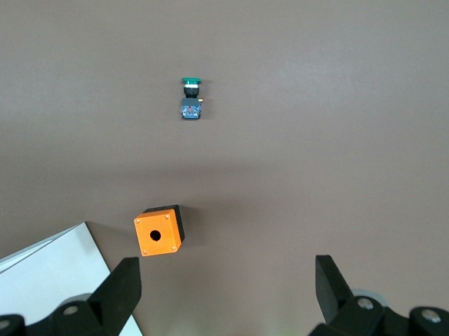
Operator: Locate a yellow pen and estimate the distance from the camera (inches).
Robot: I'd need a view that shows the yellow pen, and this one doesn't.
